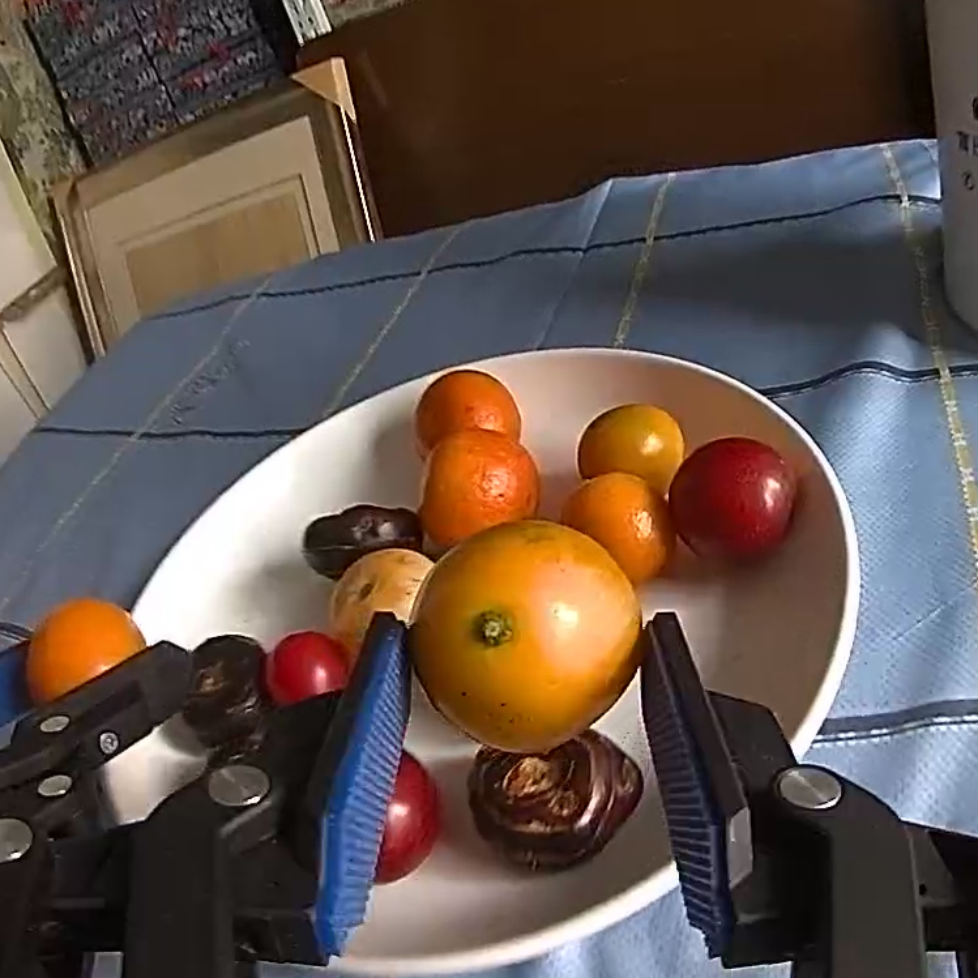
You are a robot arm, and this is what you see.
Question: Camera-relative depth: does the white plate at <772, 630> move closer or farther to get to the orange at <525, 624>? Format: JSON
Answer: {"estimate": "closer"}

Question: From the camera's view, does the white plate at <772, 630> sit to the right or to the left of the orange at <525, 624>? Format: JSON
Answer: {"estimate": "right"}

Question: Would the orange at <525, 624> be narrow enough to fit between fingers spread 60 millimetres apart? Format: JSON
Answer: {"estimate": true}

